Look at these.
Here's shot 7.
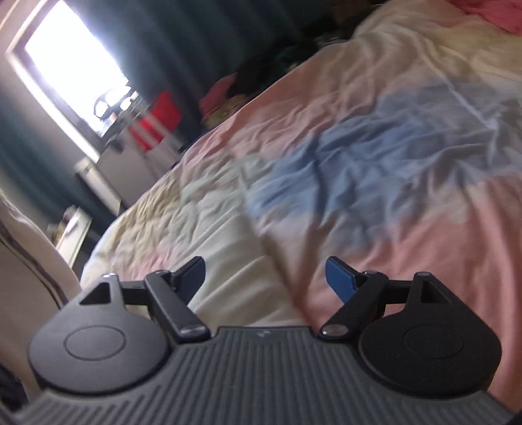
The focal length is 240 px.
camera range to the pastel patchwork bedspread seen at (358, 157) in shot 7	29.8 cm
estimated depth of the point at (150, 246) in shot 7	47.1 cm
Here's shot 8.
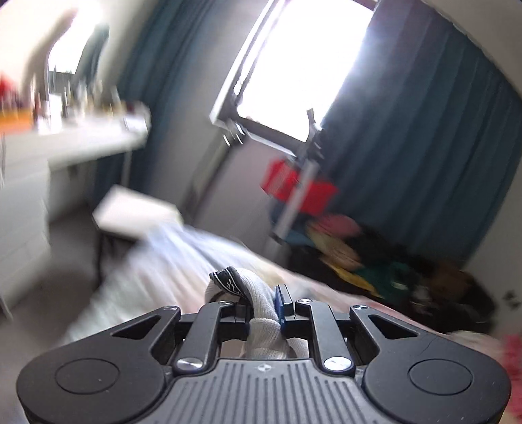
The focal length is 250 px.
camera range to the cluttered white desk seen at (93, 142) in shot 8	105.3 cm
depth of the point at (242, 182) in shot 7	41.0 cm
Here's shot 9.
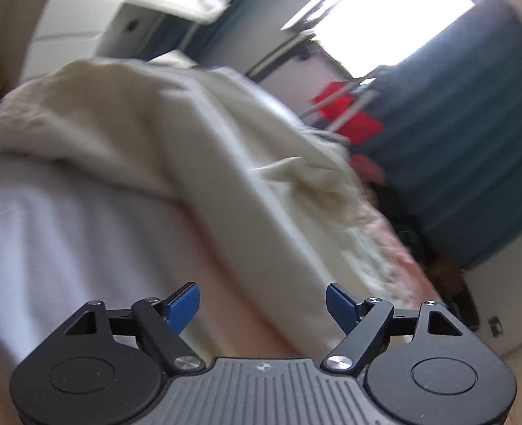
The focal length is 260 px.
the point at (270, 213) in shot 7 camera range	32.4 cm
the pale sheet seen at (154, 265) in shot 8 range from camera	51.9 cm
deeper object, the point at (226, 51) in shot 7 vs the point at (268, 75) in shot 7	the point at (226, 51) in shot 7
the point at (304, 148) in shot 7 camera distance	37.4 cm
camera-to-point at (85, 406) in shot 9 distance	3.6 cm
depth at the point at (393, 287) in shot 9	59.2 cm
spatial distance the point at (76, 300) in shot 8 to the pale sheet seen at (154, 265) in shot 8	90.5 cm
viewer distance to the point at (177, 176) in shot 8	190.3 cm
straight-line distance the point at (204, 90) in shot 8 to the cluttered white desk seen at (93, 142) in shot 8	96.5 cm
